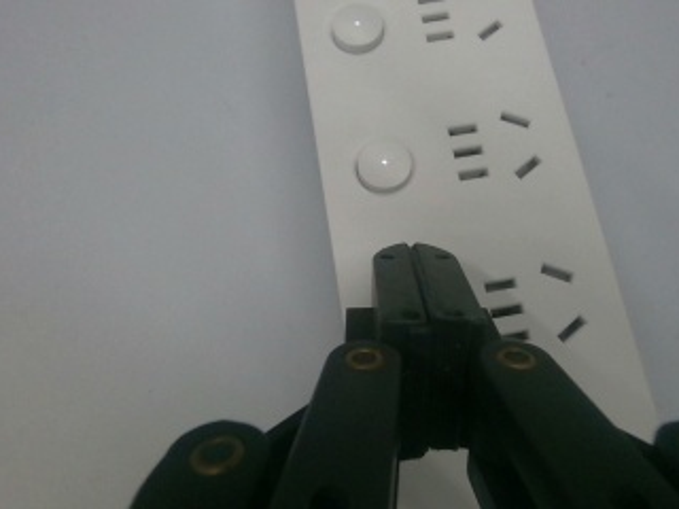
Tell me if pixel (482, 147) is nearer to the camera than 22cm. yes
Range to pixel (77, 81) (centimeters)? 16.7cm
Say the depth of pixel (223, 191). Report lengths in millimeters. 153mm
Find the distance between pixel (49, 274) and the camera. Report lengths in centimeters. 15.1cm
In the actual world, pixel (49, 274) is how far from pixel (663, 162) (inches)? 8.0in
